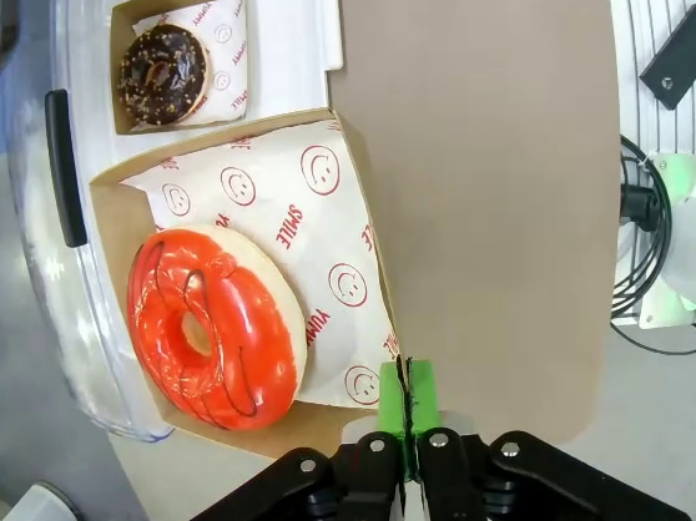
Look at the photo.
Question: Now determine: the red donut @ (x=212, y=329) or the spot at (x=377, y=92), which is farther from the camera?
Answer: spot at (x=377, y=92)

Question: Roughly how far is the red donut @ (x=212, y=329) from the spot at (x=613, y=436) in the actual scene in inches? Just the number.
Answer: 58.9

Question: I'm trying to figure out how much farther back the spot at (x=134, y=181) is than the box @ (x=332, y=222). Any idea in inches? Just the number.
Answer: 1.2

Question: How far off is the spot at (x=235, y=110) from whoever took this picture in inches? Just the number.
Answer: 14.8

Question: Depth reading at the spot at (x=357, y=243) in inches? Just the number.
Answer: 6.3

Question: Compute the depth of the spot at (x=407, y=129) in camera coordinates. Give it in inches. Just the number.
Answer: 14.8

